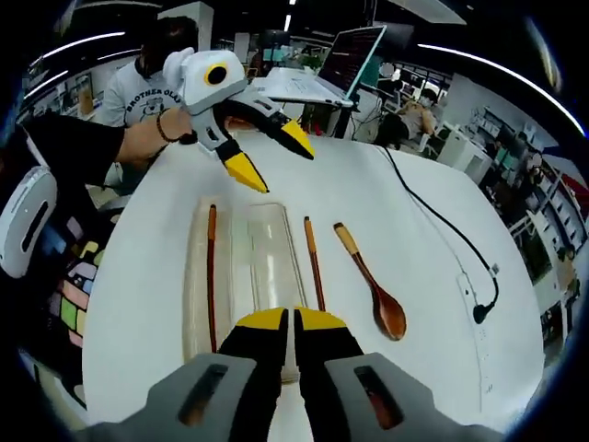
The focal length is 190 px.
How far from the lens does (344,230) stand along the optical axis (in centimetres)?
26.4

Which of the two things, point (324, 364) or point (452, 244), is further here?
point (452, 244)

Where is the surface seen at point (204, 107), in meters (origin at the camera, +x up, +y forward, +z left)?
(0.127, 0.175, 0.098)

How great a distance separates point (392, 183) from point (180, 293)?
43.8 centimetres

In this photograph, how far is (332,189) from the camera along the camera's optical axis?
1.105ft

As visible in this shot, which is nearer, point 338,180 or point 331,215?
point 331,215

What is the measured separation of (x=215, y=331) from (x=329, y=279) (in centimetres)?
13.9

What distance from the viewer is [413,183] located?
41.1 centimetres

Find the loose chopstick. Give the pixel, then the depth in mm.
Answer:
(315, 263), 229 mm

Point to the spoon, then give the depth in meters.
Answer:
(390, 317), 0.182 meters

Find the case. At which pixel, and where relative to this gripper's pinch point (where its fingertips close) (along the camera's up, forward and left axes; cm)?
(267, 248), offset (2.2, 10.8, 4.1)

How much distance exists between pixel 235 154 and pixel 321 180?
0.676 feet

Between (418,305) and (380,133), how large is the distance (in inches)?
76.81

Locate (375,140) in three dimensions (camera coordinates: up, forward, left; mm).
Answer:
(830, 1754, -858)

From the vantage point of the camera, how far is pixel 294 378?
0.139 metres

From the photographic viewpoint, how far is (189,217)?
9.85 inches

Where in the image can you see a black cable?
(468, 243)

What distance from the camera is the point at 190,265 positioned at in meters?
0.202

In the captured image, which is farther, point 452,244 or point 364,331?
point 452,244

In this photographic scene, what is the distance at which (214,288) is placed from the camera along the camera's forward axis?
0.622 feet

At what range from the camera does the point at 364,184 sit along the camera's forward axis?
1.194 feet
